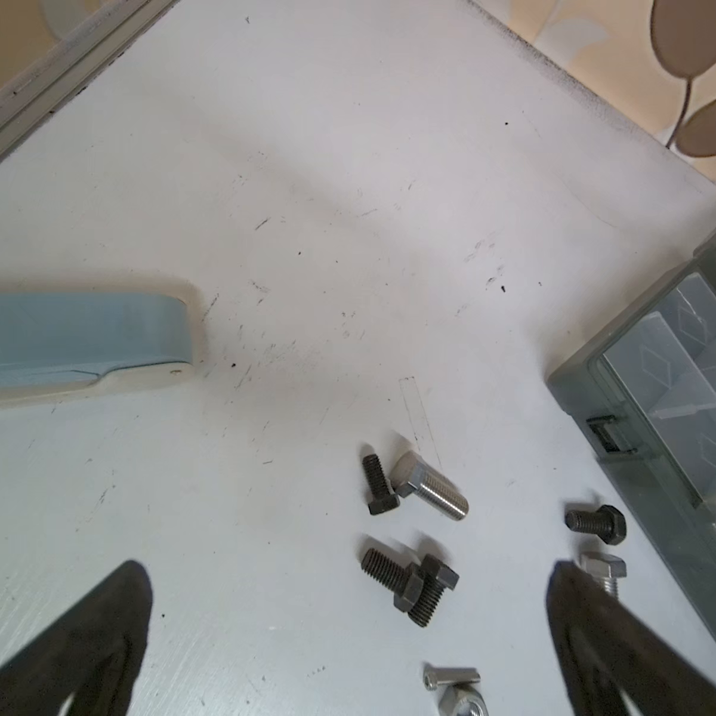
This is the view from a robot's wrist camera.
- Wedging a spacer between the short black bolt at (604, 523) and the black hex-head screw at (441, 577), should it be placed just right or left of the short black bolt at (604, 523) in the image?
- left
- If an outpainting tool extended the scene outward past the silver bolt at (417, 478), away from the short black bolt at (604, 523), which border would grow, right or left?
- left
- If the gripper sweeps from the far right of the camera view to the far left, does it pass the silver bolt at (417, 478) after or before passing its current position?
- before
